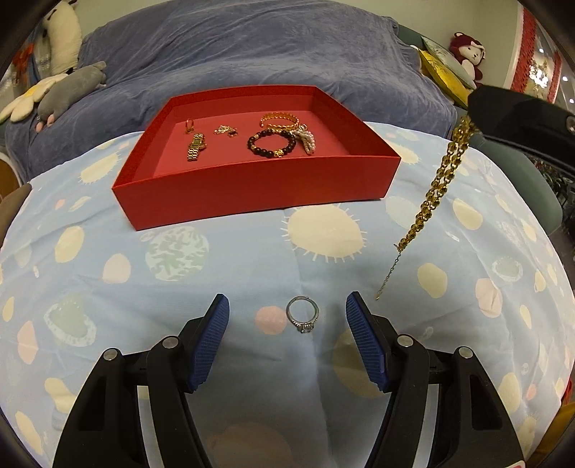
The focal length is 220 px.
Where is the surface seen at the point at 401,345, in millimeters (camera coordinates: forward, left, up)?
(71, -43, -39)

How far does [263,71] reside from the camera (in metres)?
0.59

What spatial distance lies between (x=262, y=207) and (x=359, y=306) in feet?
0.37

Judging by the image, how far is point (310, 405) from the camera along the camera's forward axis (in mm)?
99

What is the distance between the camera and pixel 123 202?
0.13 meters

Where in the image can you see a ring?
(303,315)

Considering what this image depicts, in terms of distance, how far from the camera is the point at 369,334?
0.08 metres

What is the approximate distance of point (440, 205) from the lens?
216 millimetres

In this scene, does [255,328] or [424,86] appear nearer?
[255,328]

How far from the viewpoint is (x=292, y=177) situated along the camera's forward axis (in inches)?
6.40

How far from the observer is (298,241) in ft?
0.55

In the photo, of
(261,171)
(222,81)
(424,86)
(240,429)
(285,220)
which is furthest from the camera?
(424,86)

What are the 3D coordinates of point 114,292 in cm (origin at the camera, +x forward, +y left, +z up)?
(12.3, 12.8, -3.7)

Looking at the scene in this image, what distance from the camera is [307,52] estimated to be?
779 mm

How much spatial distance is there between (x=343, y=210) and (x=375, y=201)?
0.137ft

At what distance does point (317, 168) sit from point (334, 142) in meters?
0.14

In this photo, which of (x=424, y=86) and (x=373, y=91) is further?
(x=424, y=86)

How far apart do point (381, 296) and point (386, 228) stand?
0.07m
